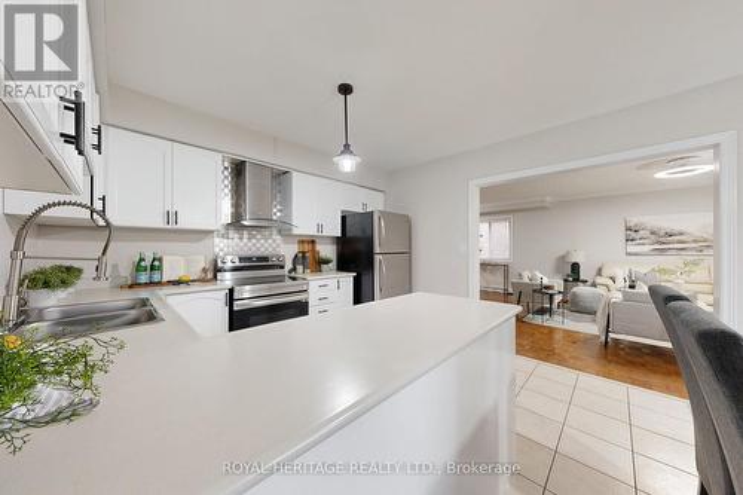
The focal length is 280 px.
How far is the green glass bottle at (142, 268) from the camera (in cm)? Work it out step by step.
Edge pixels: (141, 252), (141, 284)
Real span ≈ 27.2 cm
Span in pixels = 284 - 252 = 32 px
Distance = focal length × real span / span in pixels = 280 × 27.2 / 32 = 238.0 cm
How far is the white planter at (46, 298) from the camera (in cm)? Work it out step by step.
Edge pixels: (24, 294), (71, 291)
Real span ≈ 25.3 cm
Span in pixels = √((71 - 24)² + (294 - 291)²) = 47 px
Distance = focal length × real span / span in pixels = 280 × 25.3 / 47 = 150.7 cm
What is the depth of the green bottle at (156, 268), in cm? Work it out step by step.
Edge pixels: (156, 253), (155, 283)
Real span ≈ 25.7 cm
Span in pixels = √((156 - 155)² + (283 - 253)²) = 30 px
Distance = focal length × real span / span in pixels = 280 × 25.7 / 30 = 239.9 cm
